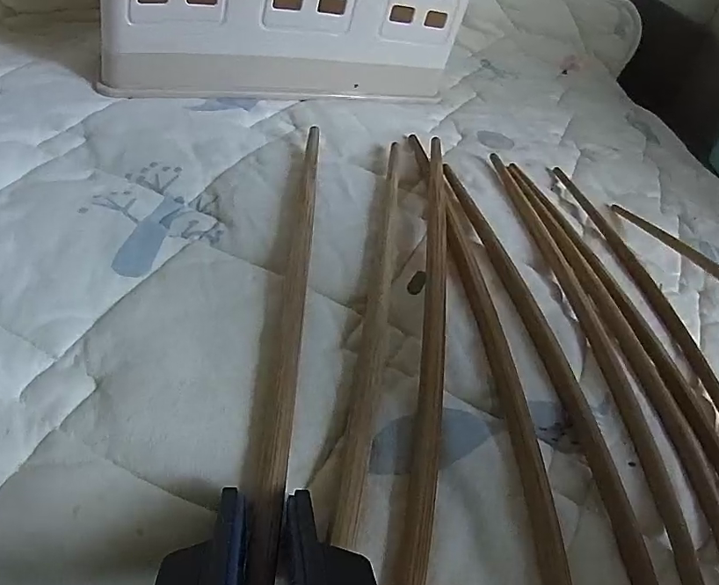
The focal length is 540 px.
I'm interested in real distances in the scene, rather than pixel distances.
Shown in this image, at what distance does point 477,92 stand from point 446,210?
162 mm

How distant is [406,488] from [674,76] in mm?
630

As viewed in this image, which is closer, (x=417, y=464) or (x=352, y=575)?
(x=352, y=575)

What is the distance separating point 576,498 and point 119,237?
6.57 inches

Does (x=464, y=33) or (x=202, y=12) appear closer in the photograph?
(x=202, y=12)

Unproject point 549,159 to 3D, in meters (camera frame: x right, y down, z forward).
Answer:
(0.113, -0.079, 0.299)

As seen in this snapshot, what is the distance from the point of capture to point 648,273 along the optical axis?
0.23 metres

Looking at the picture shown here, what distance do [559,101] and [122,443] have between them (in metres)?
0.39

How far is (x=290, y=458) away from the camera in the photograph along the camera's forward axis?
13.1cm

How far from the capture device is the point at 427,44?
277 millimetres

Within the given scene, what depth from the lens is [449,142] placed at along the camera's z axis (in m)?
0.27

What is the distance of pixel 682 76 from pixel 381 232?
0.57 meters

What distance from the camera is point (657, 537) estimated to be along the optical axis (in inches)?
5.65

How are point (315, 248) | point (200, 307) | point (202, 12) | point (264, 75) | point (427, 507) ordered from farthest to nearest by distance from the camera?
point (264, 75) → point (202, 12) → point (315, 248) → point (200, 307) → point (427, 507)

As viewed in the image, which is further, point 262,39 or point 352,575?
point 262,39

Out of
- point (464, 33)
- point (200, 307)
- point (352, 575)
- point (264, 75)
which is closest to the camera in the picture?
point (352, 575)

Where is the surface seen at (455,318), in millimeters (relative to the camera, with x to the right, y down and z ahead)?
(32, 8, 180)

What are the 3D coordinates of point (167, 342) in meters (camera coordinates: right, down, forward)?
(-0.053, 0.013, 0.143)

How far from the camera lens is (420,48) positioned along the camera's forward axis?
0.908 feet

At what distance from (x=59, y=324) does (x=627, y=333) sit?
20.3 centimetres

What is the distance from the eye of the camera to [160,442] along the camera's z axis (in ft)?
0.40

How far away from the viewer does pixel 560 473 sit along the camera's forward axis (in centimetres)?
15.1

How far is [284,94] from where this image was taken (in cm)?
26.2
